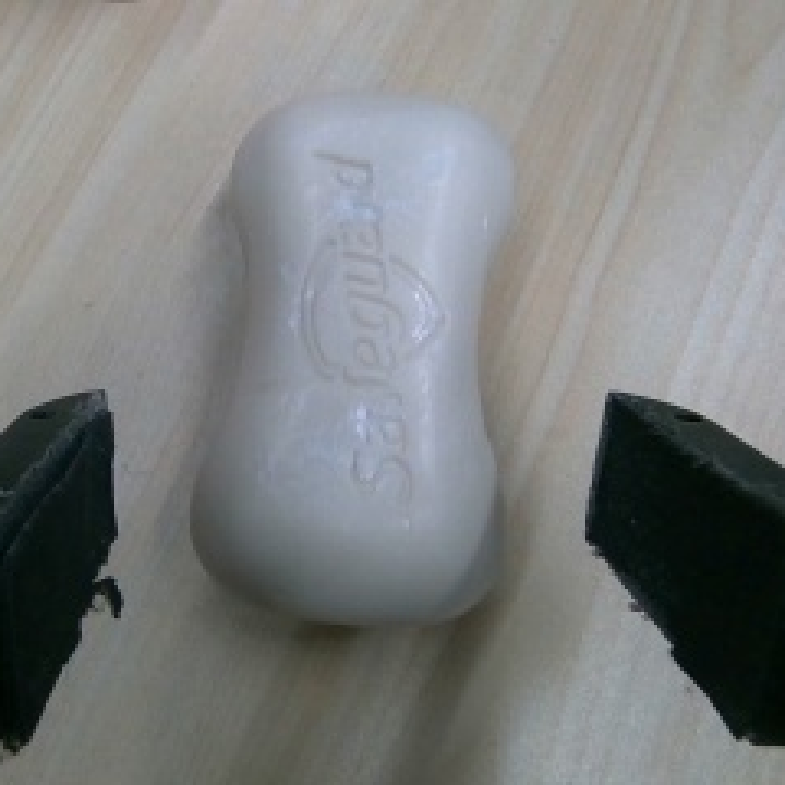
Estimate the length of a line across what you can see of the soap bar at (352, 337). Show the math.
True size ≈ 8.8 cm
Opposite edges: (342, 623), (361, 97)
Apparent size = √((361 - 342)² + (623 - 97)²) = 526 px
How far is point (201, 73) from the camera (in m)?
0.16
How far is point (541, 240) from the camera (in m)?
0.14
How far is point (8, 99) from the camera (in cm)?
16.1
